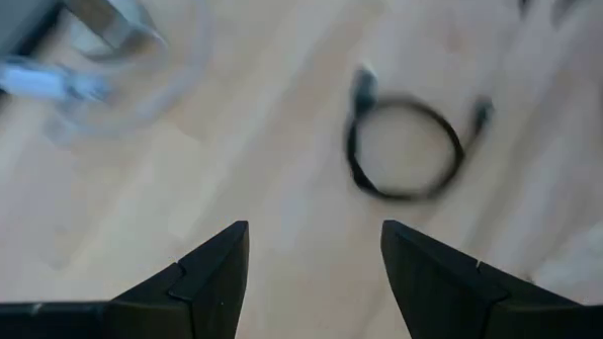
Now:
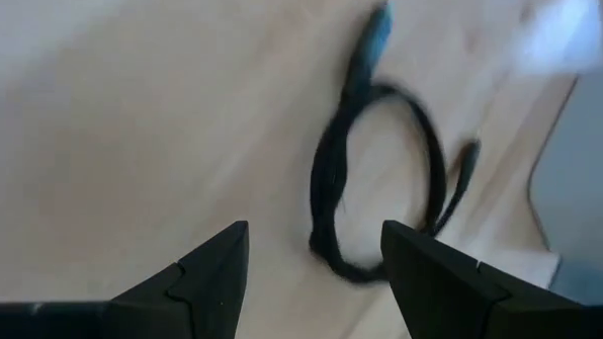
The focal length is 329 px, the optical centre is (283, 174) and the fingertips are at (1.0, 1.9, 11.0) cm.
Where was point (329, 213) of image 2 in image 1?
[359, 170]
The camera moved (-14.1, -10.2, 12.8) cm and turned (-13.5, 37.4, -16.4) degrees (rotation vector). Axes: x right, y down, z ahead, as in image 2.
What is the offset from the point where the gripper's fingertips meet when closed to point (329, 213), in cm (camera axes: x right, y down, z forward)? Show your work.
Same point in image 1: (359, 170)
Lens distortion: small
Without the rotation = (359, 170) rotated by (13.5, -37.4, 16.4) degrees = (145, 76)
Shift in x = 145 - 329 = -184 px
Pixels from centre = 145 - 283 = -138 px
Depth = (focal length * move right - pixels from centre * move ahead) / shift = (329 * (-14.1) - (-138) * 12.8) / (-184) = (-4638.9 - (-1766.4)) / (-184) = -2872.5 / (-184) = 15.6 cm
Right of the camera = (x - centre x) * depth / focal length = (329 - 283) * 15.6 / 329 = 2.2 cm
Down from the camera = (y - centre y) * depth / focal length = (213 - 174) * 15.6 / 329 = 1.8 cm
From the fingertips = (right, down, depth) - fingertips = (2.2, 1.8, 15.6) - (1.0, 1.9, 11.0) = (1.2, -0.1, 4.6) cm
Would the fingertips close on that exact spot? no
